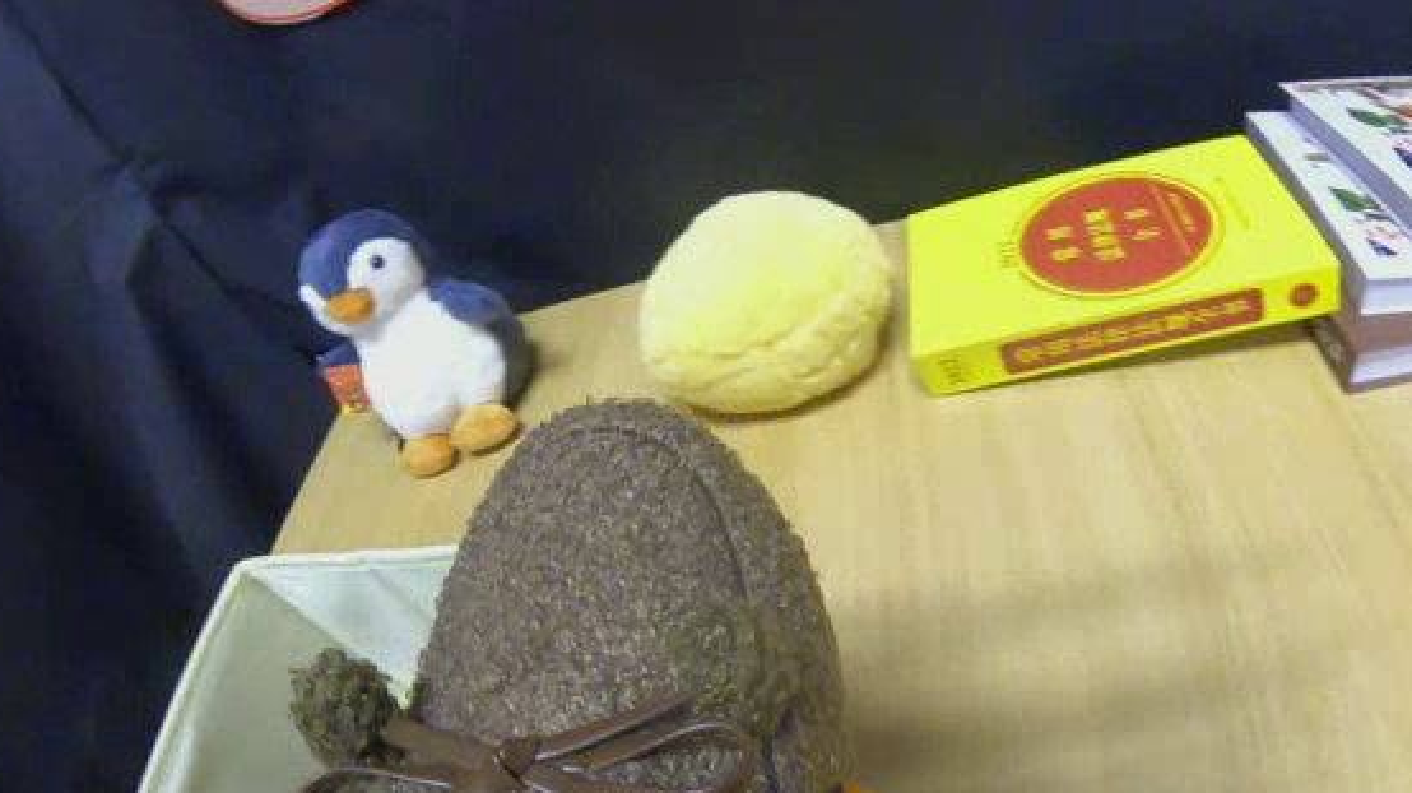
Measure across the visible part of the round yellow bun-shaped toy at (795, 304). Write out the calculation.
Real span ≈ 15.7 cm
Edge pixels: (638, 304), (893, 304)
Apparent span = 893 - 638 = 255 px
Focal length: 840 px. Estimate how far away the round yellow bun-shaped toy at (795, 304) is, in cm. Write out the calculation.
Depth = focal length · real span / apparent span = 840 · 15.7 / 255 = 51.7 cm
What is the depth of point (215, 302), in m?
0.79
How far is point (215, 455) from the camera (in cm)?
81.0
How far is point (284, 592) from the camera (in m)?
0.35
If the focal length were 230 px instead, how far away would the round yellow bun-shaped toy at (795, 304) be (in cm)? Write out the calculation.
Depth = focal length · real span / apparent span = 230 · 15.7 / 255 = 14.2 cm
